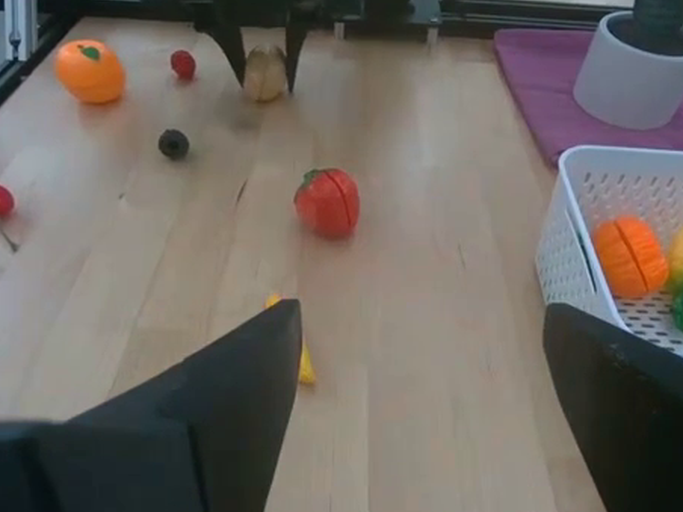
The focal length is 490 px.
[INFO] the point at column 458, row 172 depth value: 40.8 centimetres
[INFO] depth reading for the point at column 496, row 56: 54.2 centimetres
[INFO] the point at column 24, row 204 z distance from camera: 37.8 centimetres
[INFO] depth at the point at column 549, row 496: 24.4 centimetres
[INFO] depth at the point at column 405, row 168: 41.2 centimetres
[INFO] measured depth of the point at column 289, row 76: 45.7 centimetres
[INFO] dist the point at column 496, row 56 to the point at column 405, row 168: 23.5 centimetres
